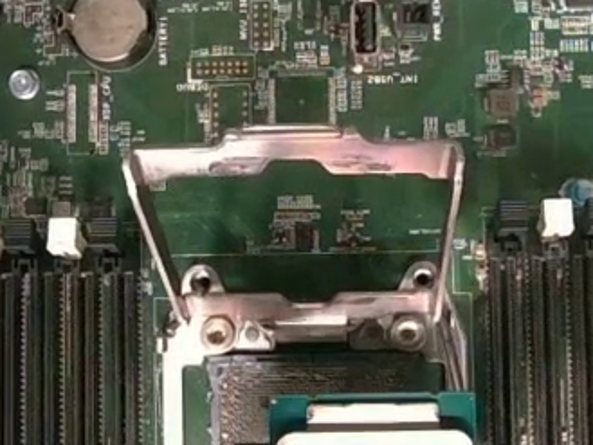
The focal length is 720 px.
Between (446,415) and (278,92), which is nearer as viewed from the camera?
(446,415)

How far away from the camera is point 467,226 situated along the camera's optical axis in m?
0.18

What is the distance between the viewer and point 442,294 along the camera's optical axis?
0.18 m

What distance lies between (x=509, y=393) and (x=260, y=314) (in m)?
0.07

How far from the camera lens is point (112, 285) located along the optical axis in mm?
181

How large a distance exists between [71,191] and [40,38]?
0.04 metres

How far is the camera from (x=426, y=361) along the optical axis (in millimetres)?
175

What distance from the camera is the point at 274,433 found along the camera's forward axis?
6.09 inches

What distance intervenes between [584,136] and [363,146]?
0.06 metres

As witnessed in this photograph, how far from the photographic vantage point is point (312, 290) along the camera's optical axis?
182 mm

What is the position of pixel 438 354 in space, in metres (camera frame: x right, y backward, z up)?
(0.035, -0.176, -0.032)

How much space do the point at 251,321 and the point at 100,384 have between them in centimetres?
4.3

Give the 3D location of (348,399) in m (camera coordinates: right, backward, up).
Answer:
(0.011, -0.156, -0.038)

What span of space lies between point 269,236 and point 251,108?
1.30 inches

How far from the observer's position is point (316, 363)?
17.1 cm

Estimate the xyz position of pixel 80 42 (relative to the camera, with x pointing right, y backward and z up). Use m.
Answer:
(-0.055, -0.182, 0.046)

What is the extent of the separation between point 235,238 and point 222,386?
0.120ft

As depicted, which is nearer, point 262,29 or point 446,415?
point 446,415

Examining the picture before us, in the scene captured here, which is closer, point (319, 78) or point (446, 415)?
point (446, 415)

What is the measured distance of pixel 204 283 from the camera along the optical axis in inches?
7.25

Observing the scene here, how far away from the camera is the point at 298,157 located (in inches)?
7.20
